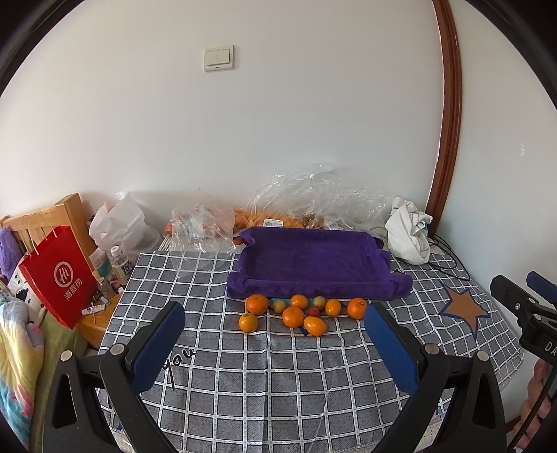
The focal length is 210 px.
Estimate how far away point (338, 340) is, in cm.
33.1
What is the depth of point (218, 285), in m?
0.438
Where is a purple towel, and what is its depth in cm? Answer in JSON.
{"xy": [285, 263], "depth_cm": 50.4}
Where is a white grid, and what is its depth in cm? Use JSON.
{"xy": [138, 298], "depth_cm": 38.6}
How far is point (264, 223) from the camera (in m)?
0.616
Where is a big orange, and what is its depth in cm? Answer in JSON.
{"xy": [256, 304], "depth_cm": 37.5}
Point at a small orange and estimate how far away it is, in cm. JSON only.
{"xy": [357, 305], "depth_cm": 36.7}
